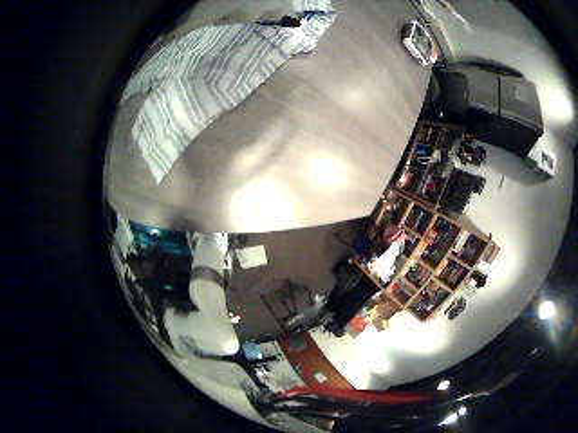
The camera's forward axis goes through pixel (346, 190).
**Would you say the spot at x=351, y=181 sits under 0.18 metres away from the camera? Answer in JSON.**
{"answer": false}

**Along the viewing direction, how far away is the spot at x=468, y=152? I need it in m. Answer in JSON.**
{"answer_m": 1.33}

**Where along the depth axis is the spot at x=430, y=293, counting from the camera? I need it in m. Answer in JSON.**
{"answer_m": 1.41}

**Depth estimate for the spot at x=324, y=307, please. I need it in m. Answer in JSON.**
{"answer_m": 1.99}

